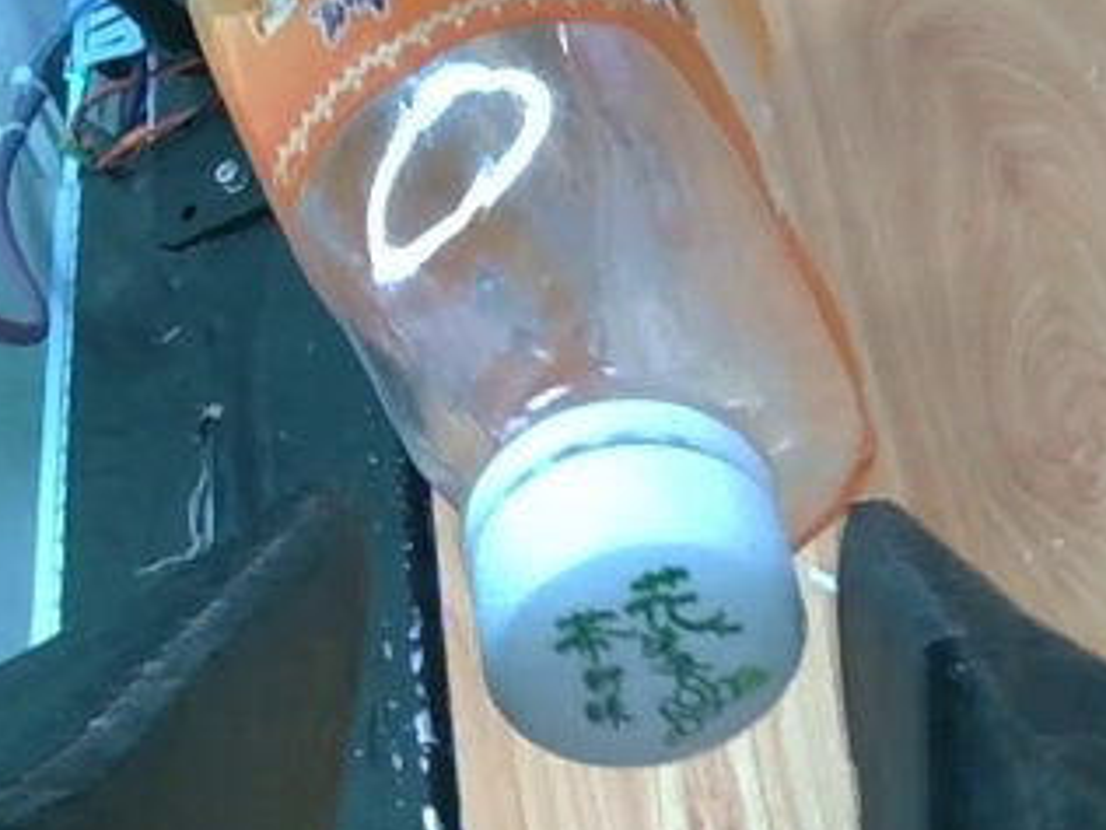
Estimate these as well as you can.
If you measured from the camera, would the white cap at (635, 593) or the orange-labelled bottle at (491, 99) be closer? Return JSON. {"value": "white cap"}
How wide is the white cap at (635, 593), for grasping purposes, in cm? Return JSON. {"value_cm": 2.8}
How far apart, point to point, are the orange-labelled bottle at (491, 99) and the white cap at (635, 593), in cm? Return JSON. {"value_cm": 5.4}
